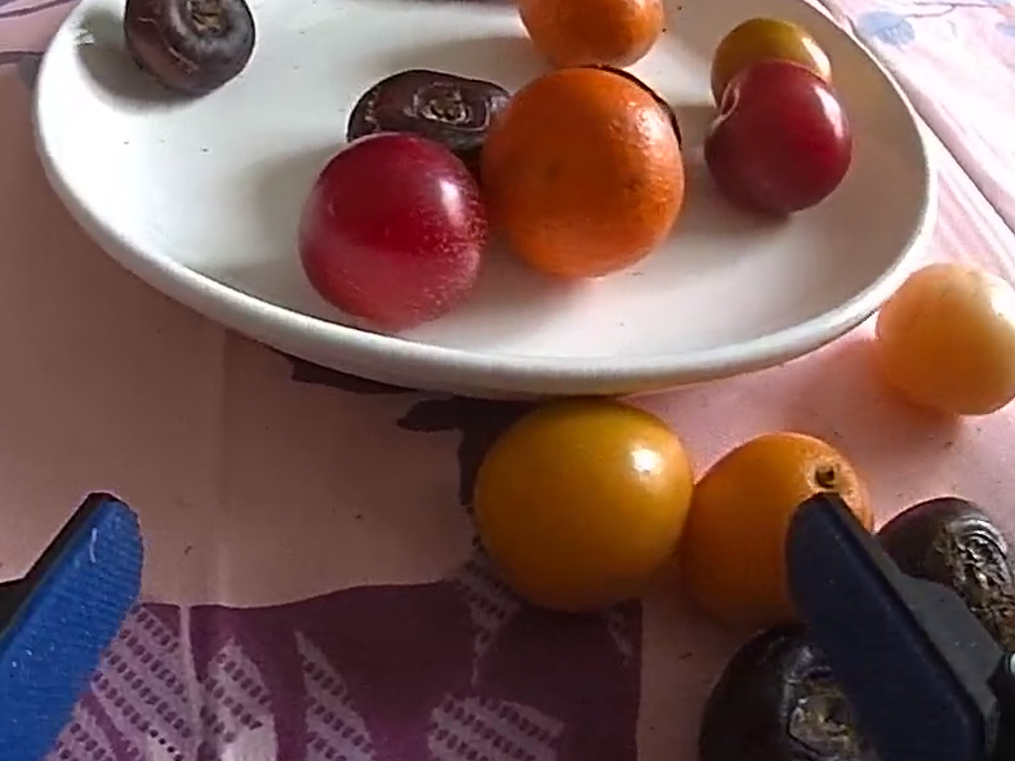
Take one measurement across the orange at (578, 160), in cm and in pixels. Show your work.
Physical size ≈ 4.4 cm
Opposite edges: (553, 72), (610, 273)
Size in pixels = sqrt((610 - 553)^2 + (273 - 72)^2) = 209 px
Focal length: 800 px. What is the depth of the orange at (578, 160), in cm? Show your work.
Depth = focal length * physical size / size in pixels = 800 * 4.4 / 209 = 16.8 cm
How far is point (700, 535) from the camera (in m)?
0.125
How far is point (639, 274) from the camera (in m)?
0.190
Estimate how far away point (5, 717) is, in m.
0.066
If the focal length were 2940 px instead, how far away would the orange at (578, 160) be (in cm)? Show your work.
Depth = focal length * physical size / size in pixels = 2940 * 4.4 / 209 = 61.9 cm
